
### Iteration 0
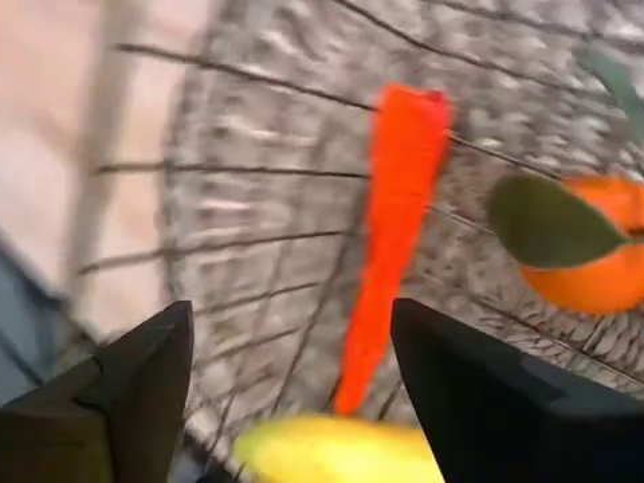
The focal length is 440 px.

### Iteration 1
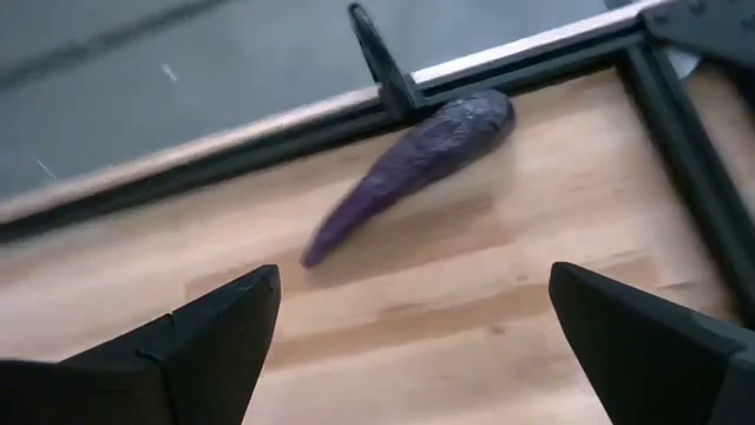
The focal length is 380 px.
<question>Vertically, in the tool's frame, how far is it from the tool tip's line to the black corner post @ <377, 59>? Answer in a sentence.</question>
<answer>That's 2.4 inches up, gripper frame.</answer>
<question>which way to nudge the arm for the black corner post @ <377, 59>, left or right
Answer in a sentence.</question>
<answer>The answer is left.</answer>
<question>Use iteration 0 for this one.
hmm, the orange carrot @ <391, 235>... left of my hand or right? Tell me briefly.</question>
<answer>right</answer>
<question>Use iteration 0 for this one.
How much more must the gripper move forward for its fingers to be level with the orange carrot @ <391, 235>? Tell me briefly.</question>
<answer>3.2 inches from the fingertips.</answer>
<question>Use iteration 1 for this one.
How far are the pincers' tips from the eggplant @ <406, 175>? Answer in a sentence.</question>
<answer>The gap is 5.3 inches.</answer>
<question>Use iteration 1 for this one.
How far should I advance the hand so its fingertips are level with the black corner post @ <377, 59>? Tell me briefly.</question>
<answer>Close to 7.1 inches.</answer>
